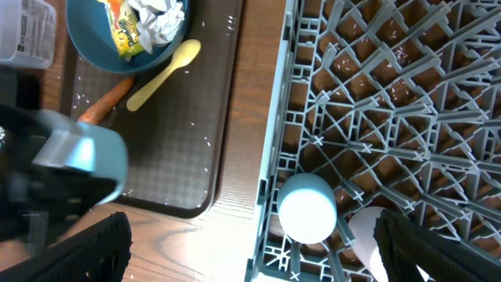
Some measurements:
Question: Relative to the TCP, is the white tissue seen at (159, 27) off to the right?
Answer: no

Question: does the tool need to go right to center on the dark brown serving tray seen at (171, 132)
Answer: no

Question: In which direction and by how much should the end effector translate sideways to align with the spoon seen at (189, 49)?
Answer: left 9.5 centimetres

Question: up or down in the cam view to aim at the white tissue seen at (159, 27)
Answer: up

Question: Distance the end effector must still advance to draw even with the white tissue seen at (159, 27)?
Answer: about 32.9 centimetres

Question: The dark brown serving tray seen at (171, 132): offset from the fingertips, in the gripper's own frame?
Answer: left 12.8 centimetres, down 9.0 centimetres, forward 30.9 centimetres

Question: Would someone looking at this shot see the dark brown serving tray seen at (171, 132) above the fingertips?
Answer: yes

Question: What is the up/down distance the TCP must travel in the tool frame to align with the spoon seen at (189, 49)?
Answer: up 3.5 centimetres

